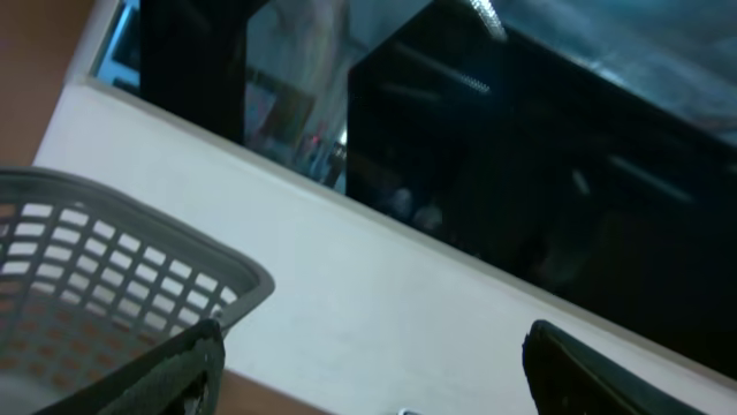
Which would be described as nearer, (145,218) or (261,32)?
(145,218)

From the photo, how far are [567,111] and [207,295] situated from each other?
0.66m

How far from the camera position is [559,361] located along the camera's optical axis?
0.259ft

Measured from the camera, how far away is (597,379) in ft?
0.22

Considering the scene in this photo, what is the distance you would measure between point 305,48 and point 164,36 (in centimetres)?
25.2

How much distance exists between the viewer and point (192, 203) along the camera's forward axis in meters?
0.67

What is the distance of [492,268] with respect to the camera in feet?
2.29

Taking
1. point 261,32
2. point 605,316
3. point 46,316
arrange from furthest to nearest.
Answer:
point 605,316 → point 261,32 → point 46,316

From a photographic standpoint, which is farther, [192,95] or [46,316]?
[192,95]

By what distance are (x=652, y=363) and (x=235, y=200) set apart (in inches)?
33.75

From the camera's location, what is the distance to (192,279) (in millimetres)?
444

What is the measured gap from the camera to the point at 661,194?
703mm

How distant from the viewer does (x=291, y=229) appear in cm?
67.8

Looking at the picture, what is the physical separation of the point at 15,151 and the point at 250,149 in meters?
0.37

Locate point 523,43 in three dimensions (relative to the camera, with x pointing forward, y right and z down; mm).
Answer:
(663, 271, -294)

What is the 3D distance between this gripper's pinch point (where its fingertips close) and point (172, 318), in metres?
0.43

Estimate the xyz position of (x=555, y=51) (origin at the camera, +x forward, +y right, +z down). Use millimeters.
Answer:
(664, 330, -280)

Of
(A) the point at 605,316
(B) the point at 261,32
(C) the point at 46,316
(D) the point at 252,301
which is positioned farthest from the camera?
(A) the point at 605,316

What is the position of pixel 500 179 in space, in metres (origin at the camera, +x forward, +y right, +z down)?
(0.697, 0.240, -0.053)

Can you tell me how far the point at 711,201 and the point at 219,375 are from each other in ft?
3.01

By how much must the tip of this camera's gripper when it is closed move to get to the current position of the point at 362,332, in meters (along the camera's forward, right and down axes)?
(0.605, -0.016, 0.199)

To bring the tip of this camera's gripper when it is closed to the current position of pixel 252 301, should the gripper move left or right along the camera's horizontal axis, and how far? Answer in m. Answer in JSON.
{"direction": "left", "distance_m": 0.113}

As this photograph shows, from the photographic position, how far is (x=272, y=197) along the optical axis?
0.67 metres

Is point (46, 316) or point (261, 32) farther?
point (261, 32)

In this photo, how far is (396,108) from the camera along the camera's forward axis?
680 mm

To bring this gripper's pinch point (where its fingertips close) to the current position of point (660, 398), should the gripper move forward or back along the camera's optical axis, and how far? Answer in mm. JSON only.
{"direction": "back", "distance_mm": 36}

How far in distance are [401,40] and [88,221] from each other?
1.811 feet
